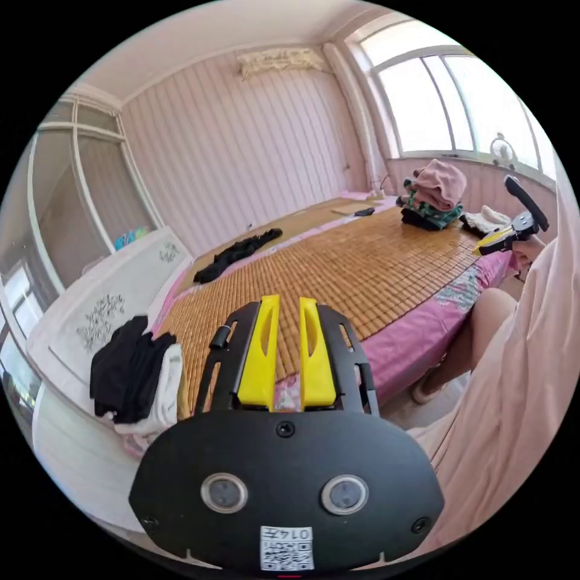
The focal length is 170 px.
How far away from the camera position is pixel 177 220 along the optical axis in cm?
155.5

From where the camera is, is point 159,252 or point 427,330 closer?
point 427,330

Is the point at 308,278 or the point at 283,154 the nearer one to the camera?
the point at 308,278

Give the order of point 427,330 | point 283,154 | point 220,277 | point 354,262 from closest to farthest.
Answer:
1. point 427,330
2. point 354,262
3. point 220,277
4. point 283,154

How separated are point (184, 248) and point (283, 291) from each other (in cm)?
167.4

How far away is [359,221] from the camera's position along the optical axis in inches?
40.01

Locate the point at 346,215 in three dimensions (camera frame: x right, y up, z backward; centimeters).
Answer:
(42.0, 61.6, -118.7)

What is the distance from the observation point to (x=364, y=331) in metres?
0.423

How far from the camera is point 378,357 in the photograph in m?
0.365

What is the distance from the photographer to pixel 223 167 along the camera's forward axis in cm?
141.8

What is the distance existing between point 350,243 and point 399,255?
274mm

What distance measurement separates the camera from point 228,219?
1735 mm

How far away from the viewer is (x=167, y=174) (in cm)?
123.9

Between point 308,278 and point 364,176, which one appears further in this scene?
point 364,176

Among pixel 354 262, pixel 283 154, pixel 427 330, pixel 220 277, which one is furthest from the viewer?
pixel 283 154

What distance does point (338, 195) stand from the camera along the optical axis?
1.854m

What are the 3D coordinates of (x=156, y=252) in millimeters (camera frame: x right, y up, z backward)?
(-1237, 393, -1224)

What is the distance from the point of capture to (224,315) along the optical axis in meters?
0.711

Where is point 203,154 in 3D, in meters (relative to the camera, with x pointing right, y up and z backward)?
(-0.933, 1.491, -1.276)

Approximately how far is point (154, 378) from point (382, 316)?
665mm

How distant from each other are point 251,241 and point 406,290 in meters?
1.119

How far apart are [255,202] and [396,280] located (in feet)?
5.724

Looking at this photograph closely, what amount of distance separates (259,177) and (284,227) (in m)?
0.749
